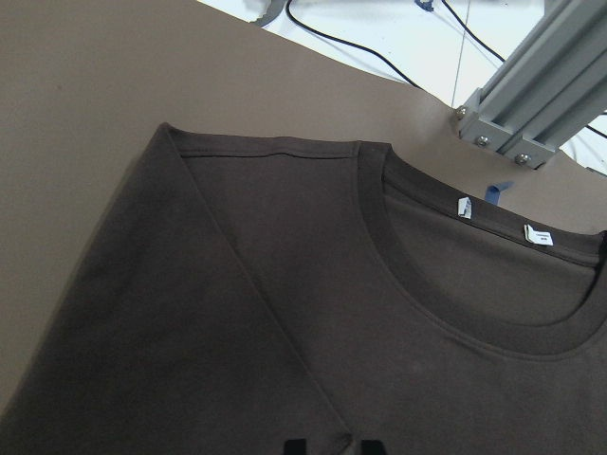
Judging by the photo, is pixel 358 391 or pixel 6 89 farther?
pixel 6 89

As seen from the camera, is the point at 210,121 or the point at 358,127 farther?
the point at 358,127

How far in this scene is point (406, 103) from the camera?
324 millimetres

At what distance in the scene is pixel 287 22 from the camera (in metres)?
0.489

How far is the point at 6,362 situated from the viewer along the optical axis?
191 mm

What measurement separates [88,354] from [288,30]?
1.322 ft

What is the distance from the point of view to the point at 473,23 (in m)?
0.577

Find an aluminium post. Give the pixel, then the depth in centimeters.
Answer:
[531,95], 27.7 centimeters

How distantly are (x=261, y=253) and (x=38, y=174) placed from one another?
12.5 centimetres

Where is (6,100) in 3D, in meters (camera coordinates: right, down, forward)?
(-0.168, -0.073, 0.247)

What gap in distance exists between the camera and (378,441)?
21.5 centimetres

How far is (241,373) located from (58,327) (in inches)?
3.42

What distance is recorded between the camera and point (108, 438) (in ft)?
0.616

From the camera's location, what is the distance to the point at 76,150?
24.5 cm

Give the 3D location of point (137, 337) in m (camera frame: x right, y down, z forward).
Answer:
(-0.079, 0.051, 0.209)

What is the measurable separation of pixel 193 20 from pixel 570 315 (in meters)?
0.319

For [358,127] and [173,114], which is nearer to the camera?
[173,114]

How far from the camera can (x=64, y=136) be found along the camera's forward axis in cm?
24.6
